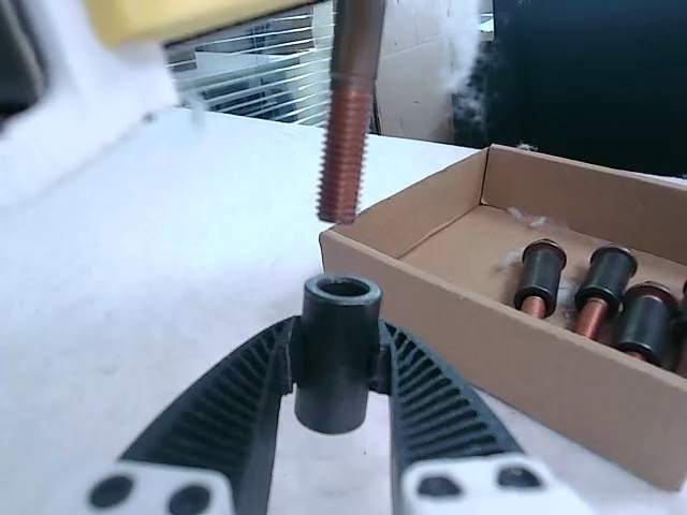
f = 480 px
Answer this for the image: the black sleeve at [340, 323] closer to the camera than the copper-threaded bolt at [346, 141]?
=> Nope
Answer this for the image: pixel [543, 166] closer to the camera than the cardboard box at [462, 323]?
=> Nope
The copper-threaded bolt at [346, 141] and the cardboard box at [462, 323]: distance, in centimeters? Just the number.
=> 10.7
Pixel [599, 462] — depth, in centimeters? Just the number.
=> 16.1
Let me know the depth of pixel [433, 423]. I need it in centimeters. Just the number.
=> 9.0
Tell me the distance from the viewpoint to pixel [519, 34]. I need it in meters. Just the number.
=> 0.572
